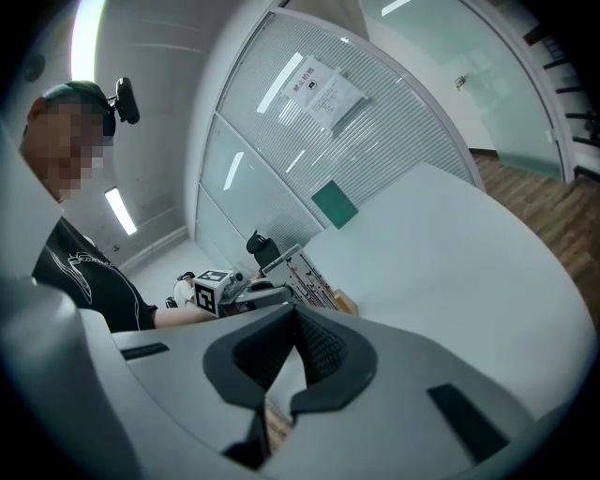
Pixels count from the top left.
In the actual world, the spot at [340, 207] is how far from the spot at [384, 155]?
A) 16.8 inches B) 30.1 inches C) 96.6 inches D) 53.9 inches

A

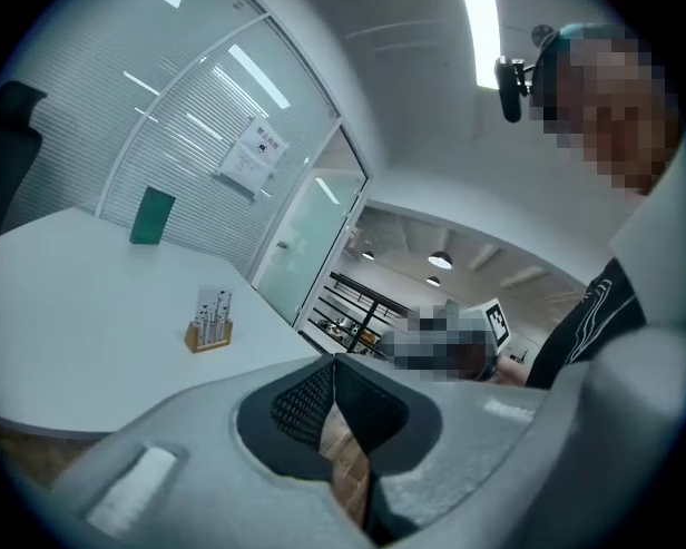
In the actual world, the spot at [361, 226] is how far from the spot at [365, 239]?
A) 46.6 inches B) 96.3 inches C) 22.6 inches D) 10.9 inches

C

